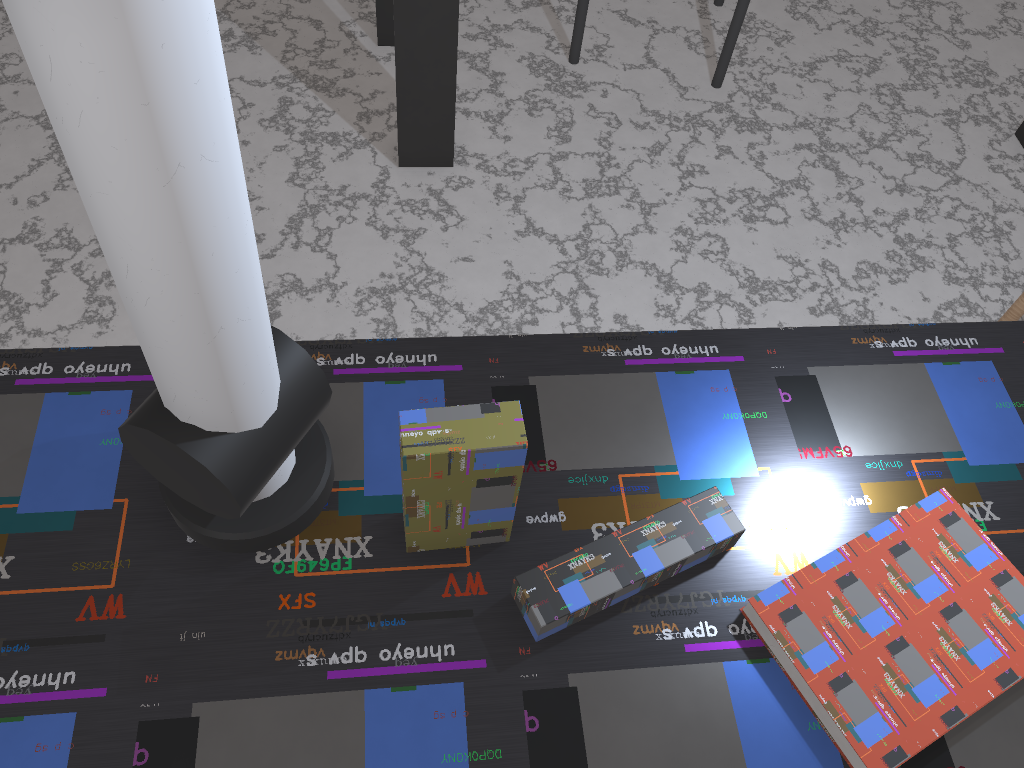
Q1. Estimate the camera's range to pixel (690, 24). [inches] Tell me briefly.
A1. It's roughly 94.9 inches from the lens.

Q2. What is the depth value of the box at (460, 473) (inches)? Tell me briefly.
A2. Close to 24.9 inches.

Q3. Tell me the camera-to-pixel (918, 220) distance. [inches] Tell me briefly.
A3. I'd estimate 80.2 inches.

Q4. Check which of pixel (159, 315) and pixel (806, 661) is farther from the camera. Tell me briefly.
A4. That would be pixel (806, 661).

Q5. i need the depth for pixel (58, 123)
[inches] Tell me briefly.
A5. Around 15.6 inches.

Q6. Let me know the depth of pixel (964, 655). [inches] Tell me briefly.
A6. Depth: 27.7 inches.

